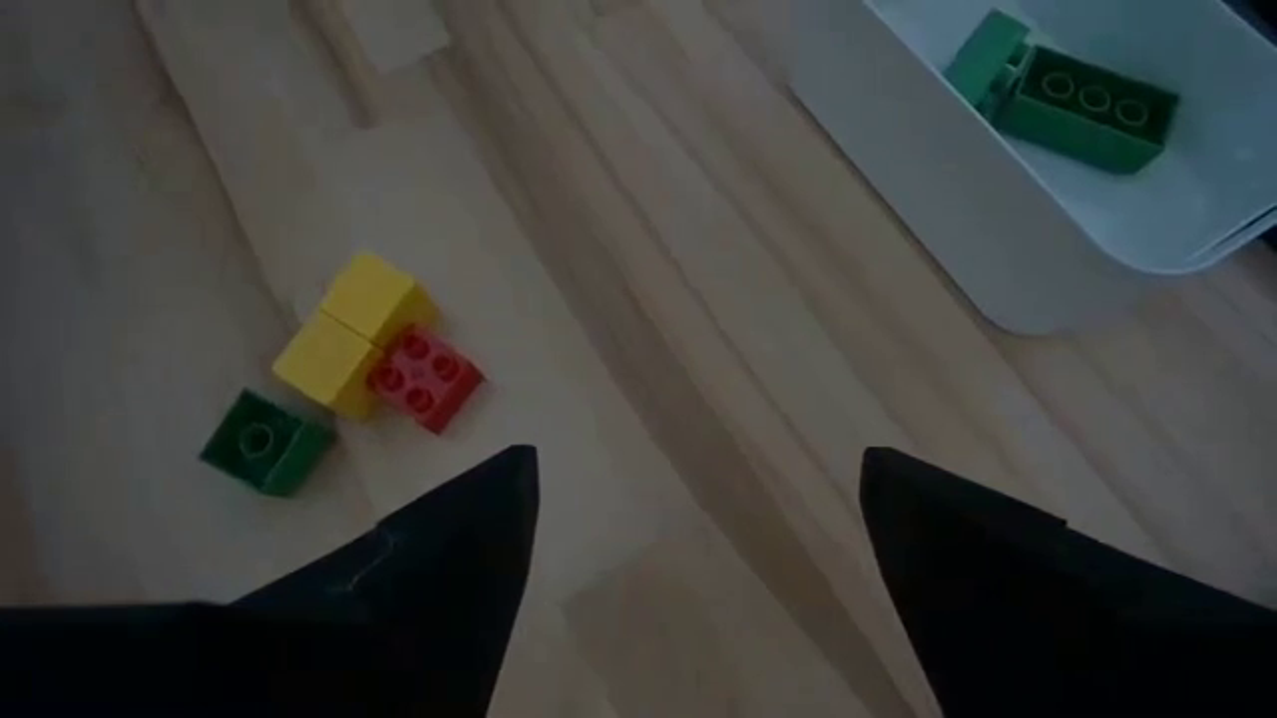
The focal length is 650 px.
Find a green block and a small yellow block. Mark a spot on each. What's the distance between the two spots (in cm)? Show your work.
Green block: pixel (268, 445), depth ≈ 25.0 cm
Small yellow block: pixel (380, 302), depth ≈ 25.9 cm
Difference in the image plane ≈ 6.9 cm
Depth difference = 25.9 - 25.0 = 0.9 cm
Total distance = √(difference in the image plane² + depth difference²) = √(6.9² + 0.9²) = 7.0 cm
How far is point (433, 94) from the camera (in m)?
0.326
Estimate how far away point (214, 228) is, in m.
0.307
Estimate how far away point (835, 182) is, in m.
0.302
